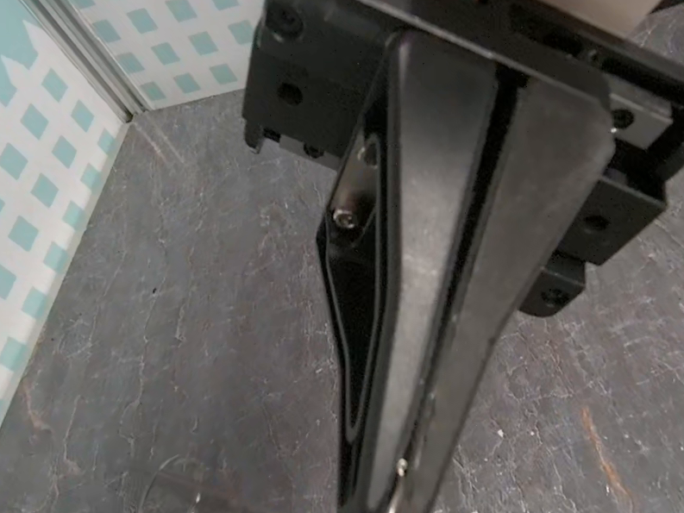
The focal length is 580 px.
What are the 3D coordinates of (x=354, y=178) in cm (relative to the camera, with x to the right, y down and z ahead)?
(0.3, -1.7, 13.4)

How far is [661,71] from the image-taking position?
0.13 meters

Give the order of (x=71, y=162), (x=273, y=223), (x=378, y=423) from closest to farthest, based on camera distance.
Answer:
(x=378, y=423) → (x=273, y=223) → (x=71, y=162)

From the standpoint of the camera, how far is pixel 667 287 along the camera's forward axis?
1.341 ft

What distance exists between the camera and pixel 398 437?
9.4 centimetres

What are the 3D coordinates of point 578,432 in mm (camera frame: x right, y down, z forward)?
(156, 108, 379)

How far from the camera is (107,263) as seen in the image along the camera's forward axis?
0.65m

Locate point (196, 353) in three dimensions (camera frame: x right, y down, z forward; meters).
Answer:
(-0.133, 0.083, 0.534)

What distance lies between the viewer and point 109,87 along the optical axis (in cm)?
79.8

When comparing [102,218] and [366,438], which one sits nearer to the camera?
[366,438]

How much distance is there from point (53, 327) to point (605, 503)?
21.61 inches

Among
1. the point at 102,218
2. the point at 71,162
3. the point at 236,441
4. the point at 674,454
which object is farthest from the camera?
the point at 71,162

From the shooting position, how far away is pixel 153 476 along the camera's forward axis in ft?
1.57

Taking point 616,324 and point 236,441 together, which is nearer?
point 616,324

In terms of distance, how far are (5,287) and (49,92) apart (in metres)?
0.24

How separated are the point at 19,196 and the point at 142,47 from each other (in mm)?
242

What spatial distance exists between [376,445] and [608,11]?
9.7 centimetres

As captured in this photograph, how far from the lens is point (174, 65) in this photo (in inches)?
30.96

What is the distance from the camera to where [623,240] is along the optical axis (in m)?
0.15

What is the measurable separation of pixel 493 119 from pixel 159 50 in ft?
2.44

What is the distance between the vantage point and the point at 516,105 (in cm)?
11.1

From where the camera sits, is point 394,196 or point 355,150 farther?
point 355,150

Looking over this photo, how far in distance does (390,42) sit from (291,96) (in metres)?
0.03
